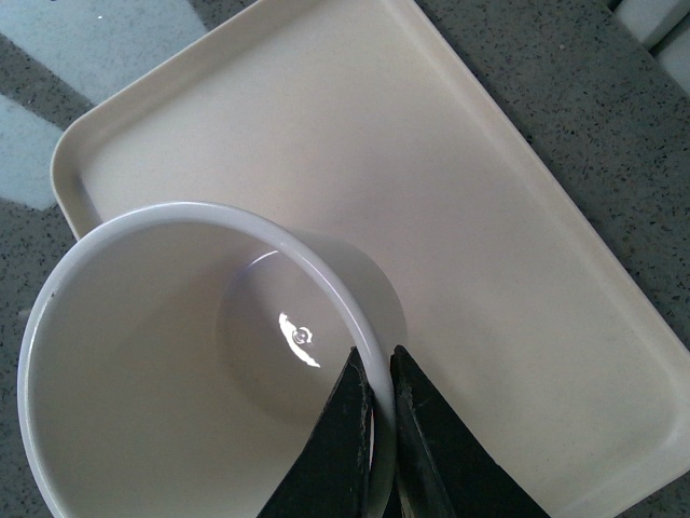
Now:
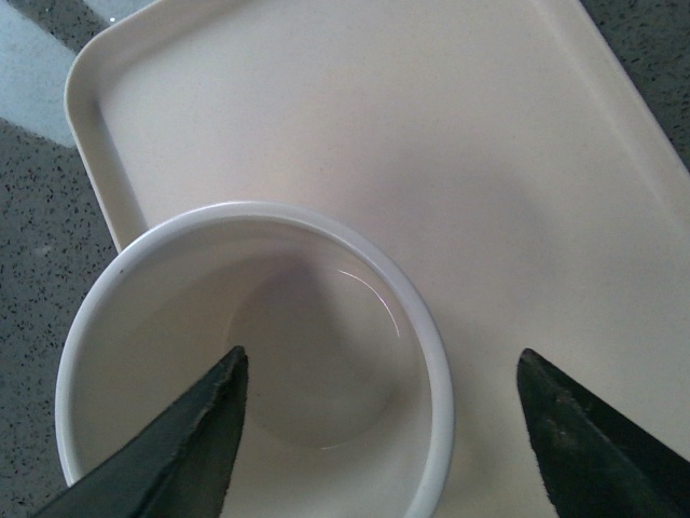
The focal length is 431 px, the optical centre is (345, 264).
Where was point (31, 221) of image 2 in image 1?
[27, 284]
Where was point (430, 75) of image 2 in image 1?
[358, 126]
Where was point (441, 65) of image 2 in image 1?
[366, 118]
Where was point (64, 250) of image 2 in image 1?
hidden
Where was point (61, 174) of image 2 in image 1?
[51, 239]
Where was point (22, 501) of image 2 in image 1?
out of view
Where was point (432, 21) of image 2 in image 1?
[356, 83]
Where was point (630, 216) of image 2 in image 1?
[532, 225]
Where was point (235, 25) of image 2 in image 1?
[193, 100]
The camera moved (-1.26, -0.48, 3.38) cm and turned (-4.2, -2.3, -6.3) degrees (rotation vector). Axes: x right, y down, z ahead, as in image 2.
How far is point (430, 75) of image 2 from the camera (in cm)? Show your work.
Same point in image 1: (358, 126)
Lens distortion: small
Corrected for the turn = (358, 126) rotated by (4.2, 2.3, 6.3) degrees = (393, 93)
Parallax in x = 393 − 430 = -37 px
Pixels from centre = 393 − 345 = 48 px
Depth = (focal length × move right − pixels from centre × move ahead) / parallax = (431 × (-1.26) − 48 × 3.38) / (-37) = (-543.06 − 162.24) / (-37) = -705.3 / (-37) = 19.1 cm
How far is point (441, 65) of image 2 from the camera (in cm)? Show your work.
Same point in image 1: (366, 118)
Lens distortion: small
Corrected for the turn = (366, 118) rotated by (4.2, 2.3, 6.3) degrees = (402, 86)
Parallax in x = 402 − 441 = -39 px
Pixels from centre = 402 − 345 = 57 px
Depth = (focal length × move right − pixels from centre × move ahead) / parallax = (431 × (-1.26) − 57 × 3.38) / (-39) = (-543.06 − 192.66) / (-39) = -735.72 / (-39) = 18.9 cm
